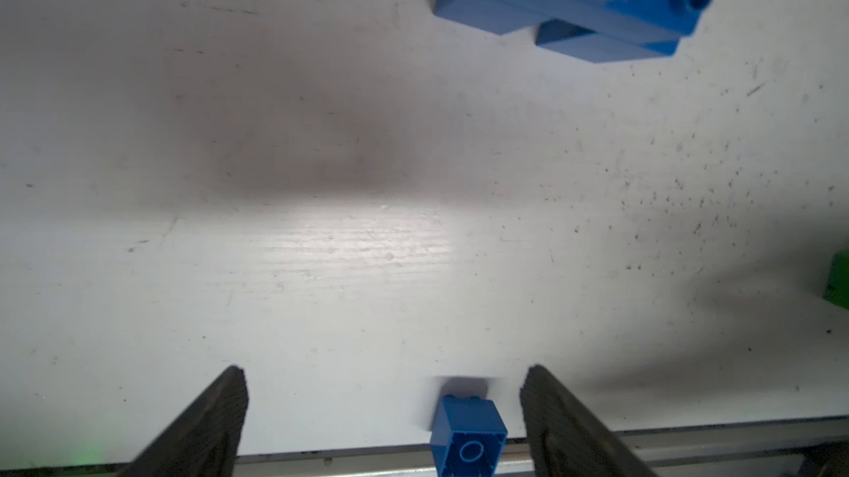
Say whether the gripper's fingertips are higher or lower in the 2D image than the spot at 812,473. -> higher
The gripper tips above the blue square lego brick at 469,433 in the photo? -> yes
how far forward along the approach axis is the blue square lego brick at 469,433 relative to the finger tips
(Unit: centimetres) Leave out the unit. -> 4.0
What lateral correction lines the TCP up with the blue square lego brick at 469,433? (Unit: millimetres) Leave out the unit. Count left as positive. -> -45
